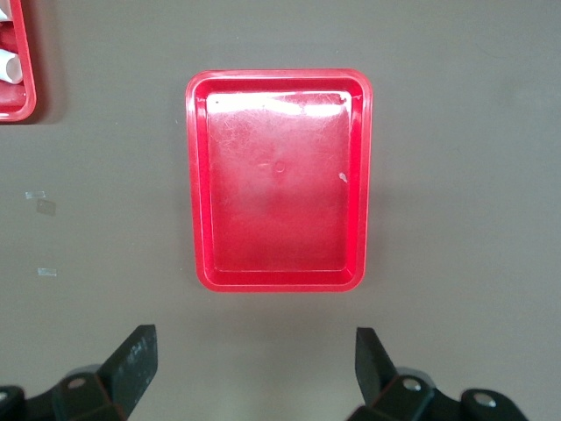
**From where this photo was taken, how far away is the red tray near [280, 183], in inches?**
Its depth is about 20.9 in.

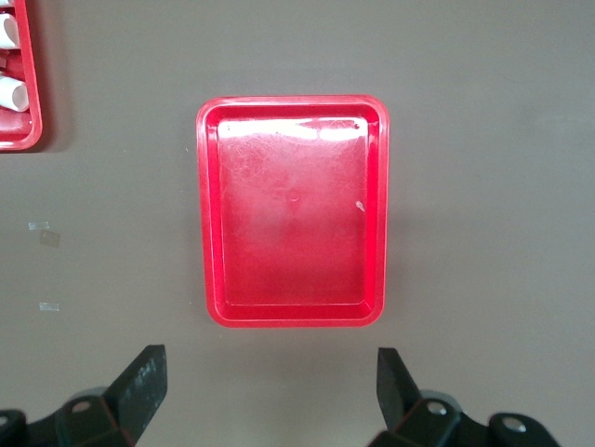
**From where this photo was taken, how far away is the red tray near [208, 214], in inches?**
Its depth is about 20.2 in.

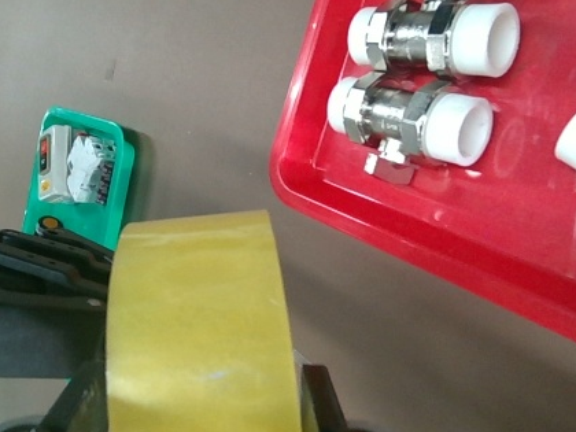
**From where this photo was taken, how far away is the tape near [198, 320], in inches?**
Its depth is about 5.5 in.

